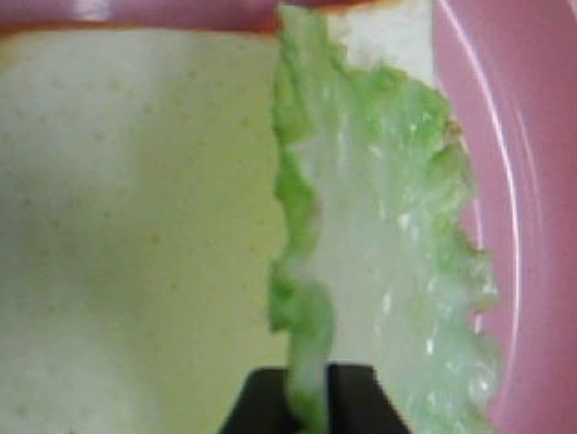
**Please tell me the depth of the spot at (43, 133) as seen from the camera. A rough figure will do.**
13 cm

**How far is it from the spot at (370, 377) over to the spot at (228, 234)? A rough figure will do.**
5 cm

**Which is nearer to us in this shot, the spot at (197, 433) or the spot at (502, 420)?**
the spot at (197, 433)

**Quick one: depth of the spot at (116, 15)? A rough figure will do.**
16 cm

**What depth would a depth sensor at the camera report for the spot at (228, 234)? A rough figure will do.**
15 cm

**The spot at (158, 296) is it farther from camera than the spot at (370, 377)?**
yes

